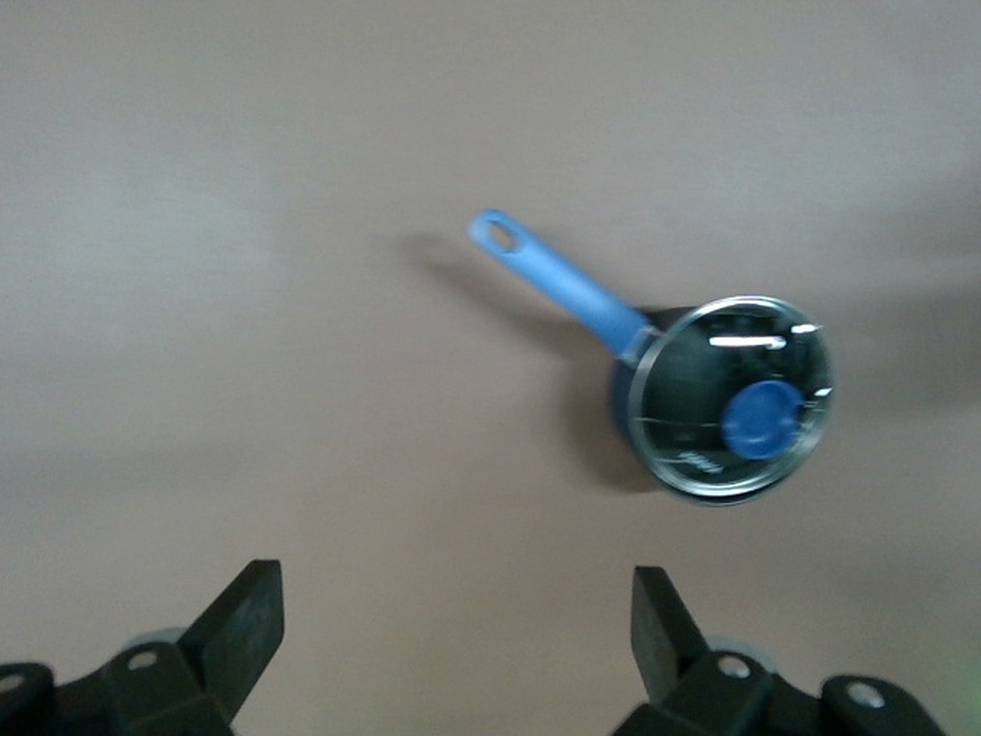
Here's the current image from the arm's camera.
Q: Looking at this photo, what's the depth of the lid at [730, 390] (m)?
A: 0.475
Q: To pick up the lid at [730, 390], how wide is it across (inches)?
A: 6.7
